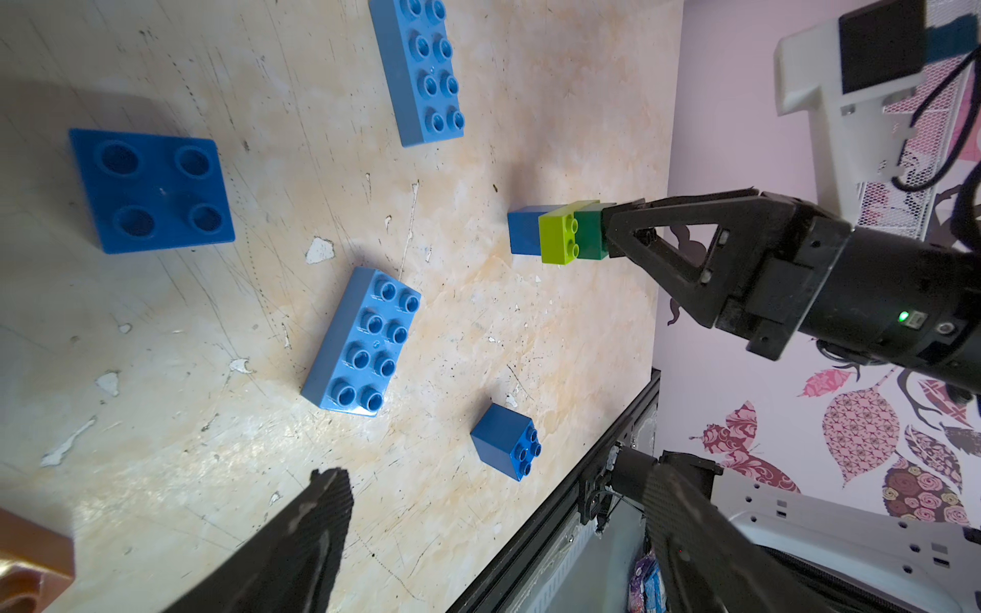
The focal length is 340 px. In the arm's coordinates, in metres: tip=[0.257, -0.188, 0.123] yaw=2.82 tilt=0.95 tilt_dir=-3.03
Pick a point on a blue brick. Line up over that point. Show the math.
Blue brick: pixel (155, 184)
Spot straight below the gripper: (332, 400)
Gap right in the image ≈ -0.050 m
Gap up in the image ≈ 0.080 m
Image right, in the arm's axes = (cos(yaw), sin(yaw)) = (cos(2.82), sin(2.82)) = (-0.949, 0.316)
Image up, in the arm's axes = (-sin(yaw), cos(yaw)) = (-0.316, -0.949)
Move = gap right · image right + gap up · image up = -0.050 · (-0.949, 0.316) + 0.080 · (-0.316, -0.949) = (0.022, -0.092) m
New position = tip + move = (0.257, -0.188) + (0.022, -0.092) = (0.279, -0.280) m
Distance to move = √(0.022² + (-0.092)²) = 0.095 m
Lined up already (within 0.02 m)? 0.095 ≥ 0.02, so no
